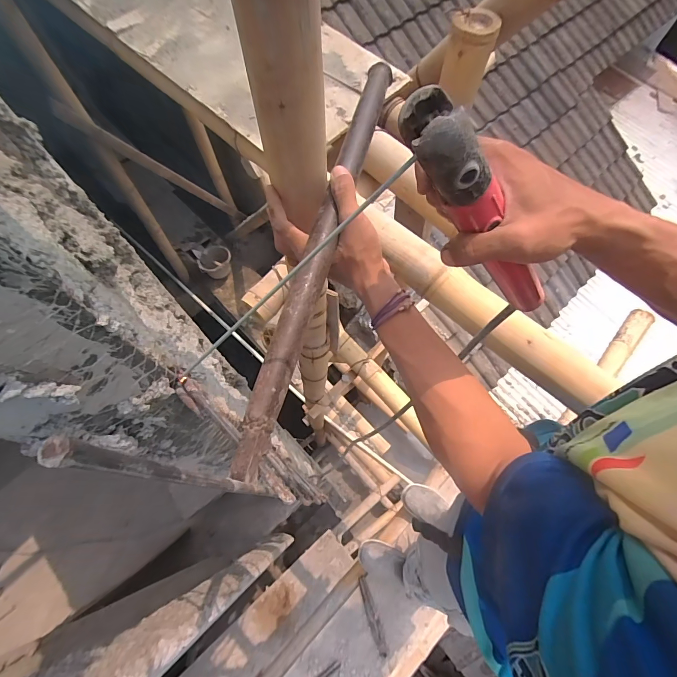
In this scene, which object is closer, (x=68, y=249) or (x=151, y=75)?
(x=68, y=249)

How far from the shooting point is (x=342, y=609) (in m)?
1.143

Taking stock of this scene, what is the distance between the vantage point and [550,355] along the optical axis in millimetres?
513

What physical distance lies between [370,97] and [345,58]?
447 millimetres

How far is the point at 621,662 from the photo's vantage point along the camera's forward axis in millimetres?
96

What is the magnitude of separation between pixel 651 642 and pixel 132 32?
119.5 centimetres

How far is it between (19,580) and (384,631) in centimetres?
208.3

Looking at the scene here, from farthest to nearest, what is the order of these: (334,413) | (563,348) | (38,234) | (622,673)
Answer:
(334,413)
(563,348)
(38,234)
(622,673)

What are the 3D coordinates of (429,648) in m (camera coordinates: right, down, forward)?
(0.298, 1.014, 1.171)

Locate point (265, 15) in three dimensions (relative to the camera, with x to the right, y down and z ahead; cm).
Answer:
(-4.7, -20.7, 22.9)

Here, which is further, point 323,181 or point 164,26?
point 164,26

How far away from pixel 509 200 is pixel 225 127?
2.235 feet

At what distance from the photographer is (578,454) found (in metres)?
0.192

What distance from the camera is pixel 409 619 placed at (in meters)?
1.149

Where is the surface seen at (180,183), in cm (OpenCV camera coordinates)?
(-100.7, -99.1, 228.3)

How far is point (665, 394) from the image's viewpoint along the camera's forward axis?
0.214m

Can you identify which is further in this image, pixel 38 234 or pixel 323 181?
pixel 323 181

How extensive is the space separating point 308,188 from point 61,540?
2.549 metres

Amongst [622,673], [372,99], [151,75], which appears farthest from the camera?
[151,75]

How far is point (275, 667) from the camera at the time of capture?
1.119m

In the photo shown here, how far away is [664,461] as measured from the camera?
148 millimetres

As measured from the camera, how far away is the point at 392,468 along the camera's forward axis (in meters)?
2.429

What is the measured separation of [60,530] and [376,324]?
258.7cm
